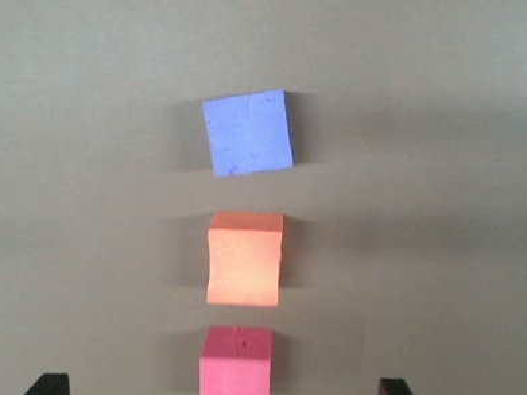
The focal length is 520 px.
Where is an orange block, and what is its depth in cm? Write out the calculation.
Pixel: (245, 258)
Edge pixels: (243, 305), (247, 213)
Size in the image = √((247 - 243)² + (305 - 213)²) = 92 px
Real size ≈ 7.7 cm
Depth = focal length · real size / size in the image = 520 · 7.7 / 92 = 43.5 cm
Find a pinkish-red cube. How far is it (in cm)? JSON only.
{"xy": [235, 375], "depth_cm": 44.6}
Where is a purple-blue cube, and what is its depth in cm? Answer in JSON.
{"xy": [248, 132], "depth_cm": 39.5}
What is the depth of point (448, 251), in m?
0.47
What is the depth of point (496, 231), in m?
0.46
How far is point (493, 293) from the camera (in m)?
0.48
